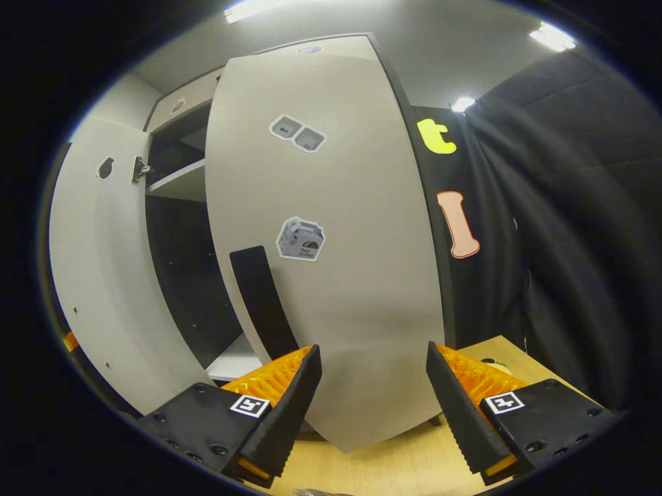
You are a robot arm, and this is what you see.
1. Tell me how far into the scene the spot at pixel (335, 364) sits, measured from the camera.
The camera is 247 mm from the spot at pixel (335, 364).
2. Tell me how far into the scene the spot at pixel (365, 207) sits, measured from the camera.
The camera is 242 mm from the spot at pixel (365, 207).
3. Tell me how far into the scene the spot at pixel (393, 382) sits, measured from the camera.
The camera is 262 mm from the spot at pixel (393, 382).
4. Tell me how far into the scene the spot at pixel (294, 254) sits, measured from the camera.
The camera is 233 mm from the spot at pixel (294, 254).
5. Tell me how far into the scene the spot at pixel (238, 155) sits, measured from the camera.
The camera is 213 mm from the spot at pixel (238, 155).
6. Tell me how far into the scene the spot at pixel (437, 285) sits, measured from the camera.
The camera is 265 mm from the spot at pixel (437, 285).
